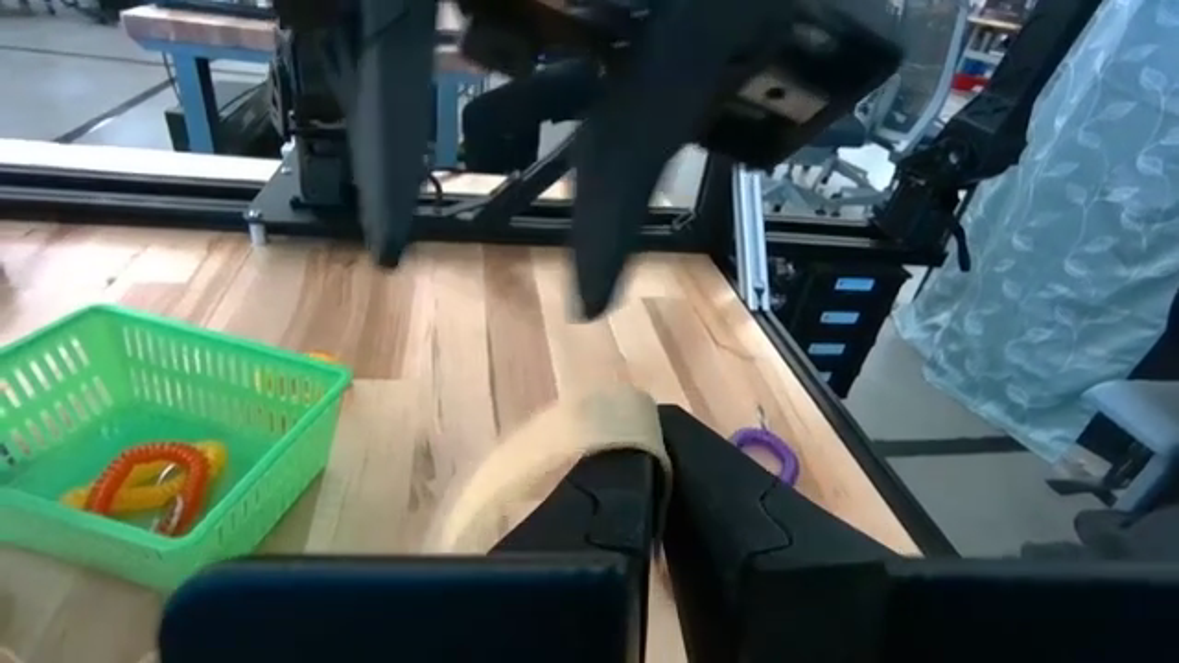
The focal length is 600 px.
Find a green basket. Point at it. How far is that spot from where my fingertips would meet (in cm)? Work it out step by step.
Where the fingertips would meet: pixel (649, 440), depth ≈ 11.0 cm
Green basket: pixel (120, 378), depth ≈ 32.2 cm
Forward = object depth − fingertip depth = 32.2 − 11.0 = 21.2 cm
Right of the fingertips ≈ -26.8 cm
Down from the fingertips ≈ 0.4 cm
Straight-line distance = √(forward² + right² + down²) = √(21.2² + (-26.8)² + 0.4²) = 34.2 cm
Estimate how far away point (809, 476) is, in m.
0.361
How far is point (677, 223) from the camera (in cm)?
61.1
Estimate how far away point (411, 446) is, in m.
0.337
